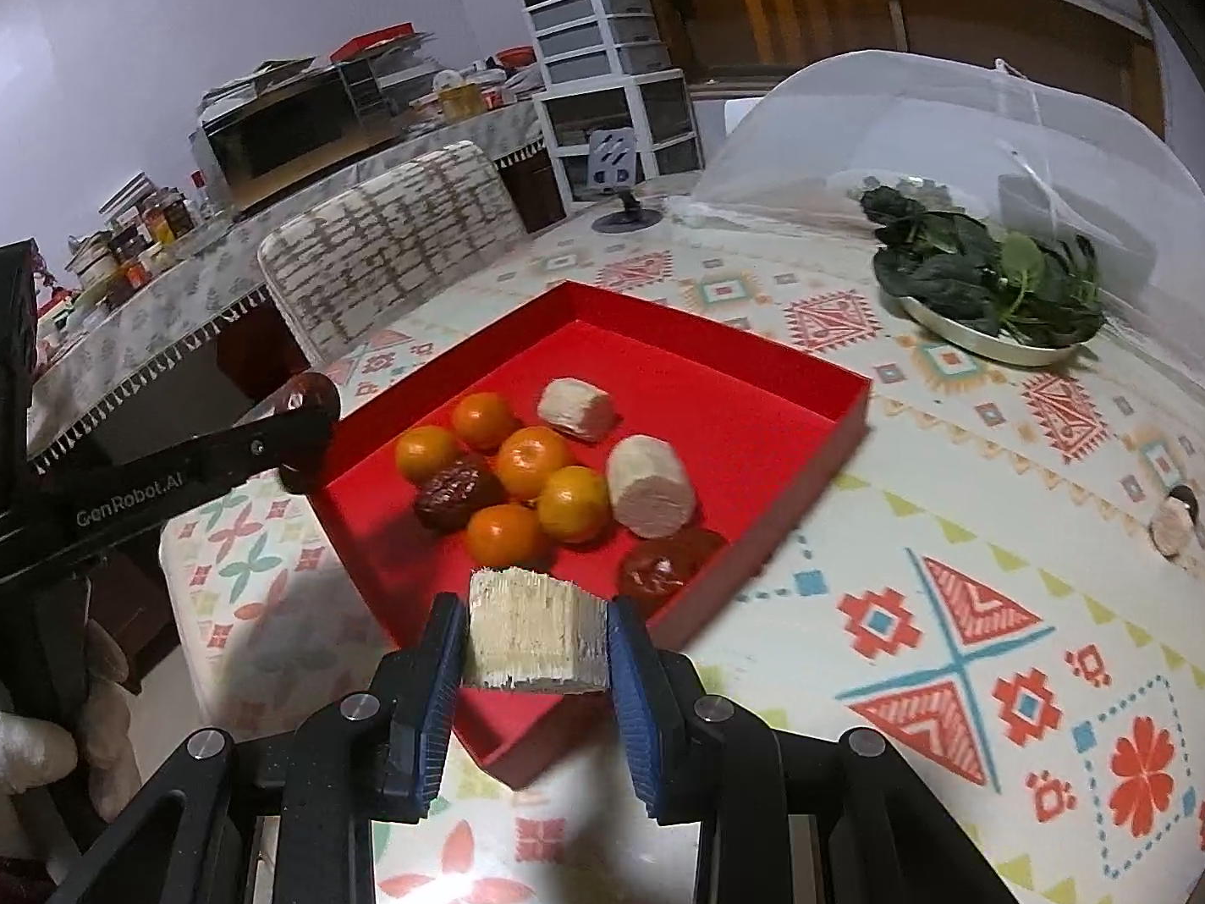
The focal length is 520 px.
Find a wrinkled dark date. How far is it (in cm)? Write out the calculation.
Position in the image: (457, 490)
Edges: (420, 520), (492, 471)
Size in the image = sqrt((492 - 420)^2 + (520 - 471)^2) = 87 px
Physical size: about 4.2 cm
Depth = focal length * physical size / size in the image = 520 * 4.2 / 87 = 25.1 cm
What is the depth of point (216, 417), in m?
1.496
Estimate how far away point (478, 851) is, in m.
0.146
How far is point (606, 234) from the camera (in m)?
0.520
